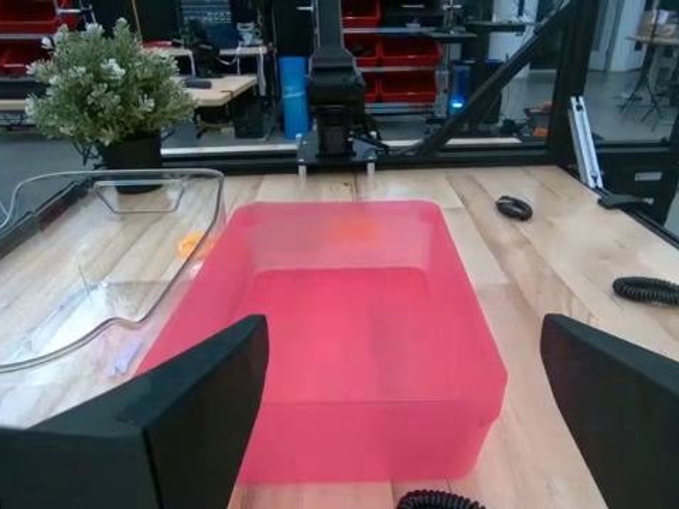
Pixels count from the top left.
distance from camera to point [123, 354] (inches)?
14.3 in.

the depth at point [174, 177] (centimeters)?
70.1 cm.

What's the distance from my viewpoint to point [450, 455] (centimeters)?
22.9 cm.

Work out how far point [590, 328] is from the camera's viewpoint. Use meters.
0.092 m.

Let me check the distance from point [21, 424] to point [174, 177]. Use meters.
0.459 m.

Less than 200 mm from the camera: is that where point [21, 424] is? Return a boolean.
False

